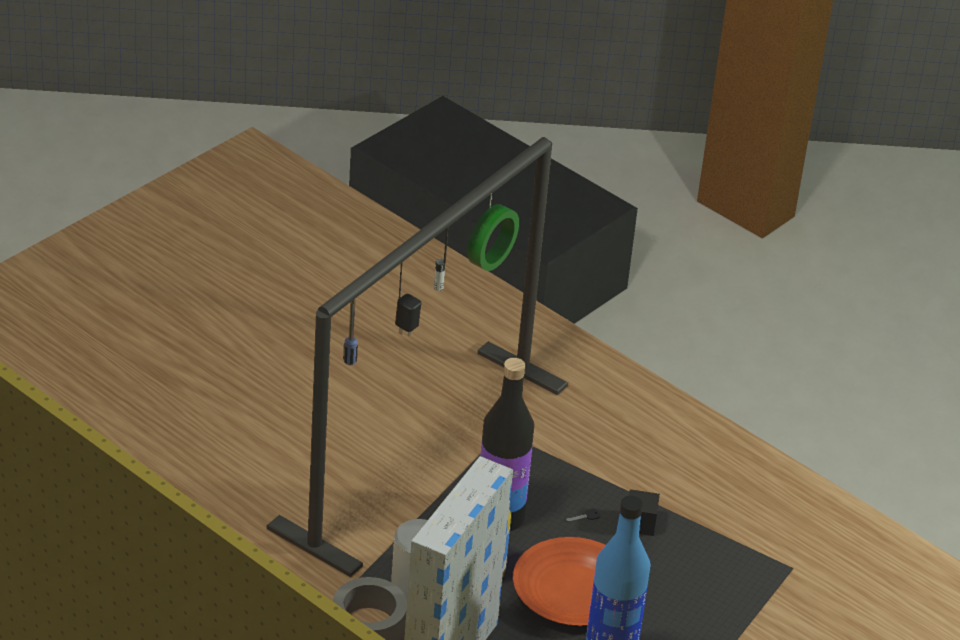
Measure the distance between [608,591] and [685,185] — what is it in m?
2.748

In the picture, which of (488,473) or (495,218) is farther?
(495,218)

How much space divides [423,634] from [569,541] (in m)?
0.411

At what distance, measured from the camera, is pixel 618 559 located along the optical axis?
12.197 feet

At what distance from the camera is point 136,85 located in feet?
21.303

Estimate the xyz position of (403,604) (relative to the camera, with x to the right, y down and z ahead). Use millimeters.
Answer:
(-110, 410, 3858)

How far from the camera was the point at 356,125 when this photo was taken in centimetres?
648.3

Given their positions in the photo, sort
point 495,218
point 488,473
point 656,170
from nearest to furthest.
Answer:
point 488,473 → point 495,218 → point 656,170

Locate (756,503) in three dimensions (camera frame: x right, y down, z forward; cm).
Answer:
(42.8, 28.4, 414.6)

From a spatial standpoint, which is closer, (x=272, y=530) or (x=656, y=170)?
(x=272, y=530)

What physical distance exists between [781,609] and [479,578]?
19.87 inches

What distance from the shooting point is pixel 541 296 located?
5.788 metres

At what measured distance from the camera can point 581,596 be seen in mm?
3954

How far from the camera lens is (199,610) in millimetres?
3576

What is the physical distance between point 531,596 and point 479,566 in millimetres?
232

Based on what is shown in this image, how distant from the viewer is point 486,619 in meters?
3.846

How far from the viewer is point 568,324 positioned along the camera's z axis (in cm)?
445.4

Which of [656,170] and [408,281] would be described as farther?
[656,170]

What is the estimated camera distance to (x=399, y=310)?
12.757 feet

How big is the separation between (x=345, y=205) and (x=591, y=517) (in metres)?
0.865

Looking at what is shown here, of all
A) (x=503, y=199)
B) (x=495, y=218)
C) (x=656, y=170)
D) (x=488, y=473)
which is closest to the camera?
(x=488, y=473)

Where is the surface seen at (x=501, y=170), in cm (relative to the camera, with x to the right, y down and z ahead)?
(3.2, -22.3, 398.8)

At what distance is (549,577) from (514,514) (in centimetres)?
11.8
